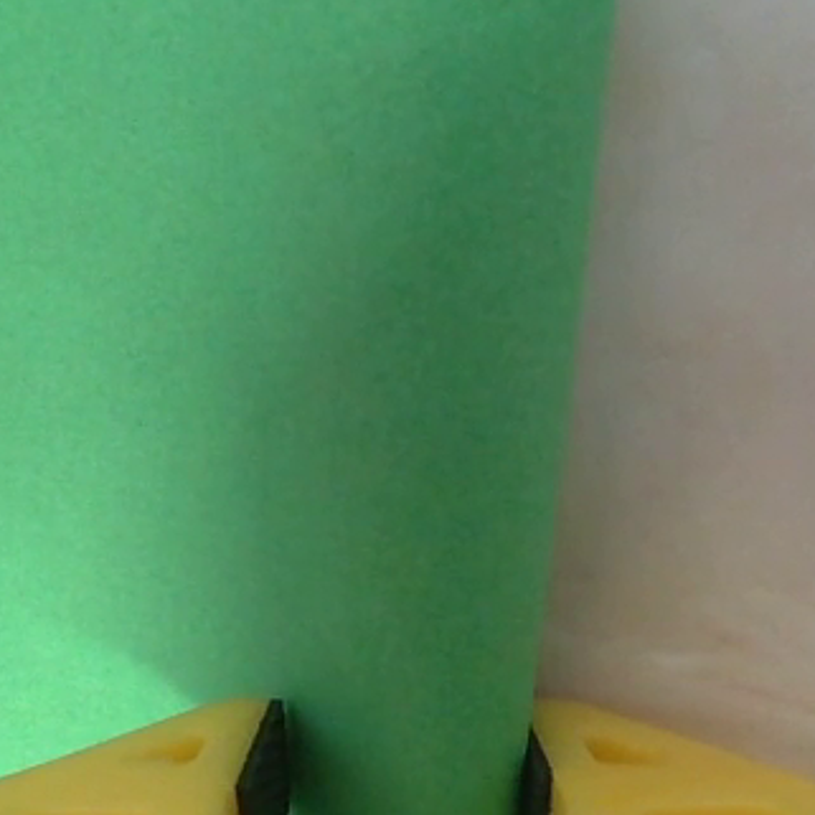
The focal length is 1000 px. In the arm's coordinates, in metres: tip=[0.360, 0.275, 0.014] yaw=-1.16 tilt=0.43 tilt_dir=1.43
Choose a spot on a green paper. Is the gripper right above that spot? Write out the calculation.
Green paper: pixel (184, 67)
Going straight down, the gripper lands at: (398, 746)
Offset right in the image ~ -0.019 m
Offset up in the image ~ 0.062 m
Image right, in the arm's axes = (cos(yaw), sin(yaw)) = (cos(-1.16), sin(-1.16)) = (0.399, -0.917)
Image up, in the arm's axes = (-sin(yaw), cos(yaw)) = (0.917, 0.399)
Move = offset right * image right + offset up * image up = -0.019 * (0.399, -0.917) + 0.062 * (0.917, 0.399) = (0.049, 0.042) m
New position = tip + move = (0.360, 0.275) + (0.049, 0.042) = (0.409, 0.317) m
Distance to move = sqrt(0.049**2 + 0.042**2) = 0.065 m
Lined up (within 0.02 m)? 0.065 >= 0.02, so no
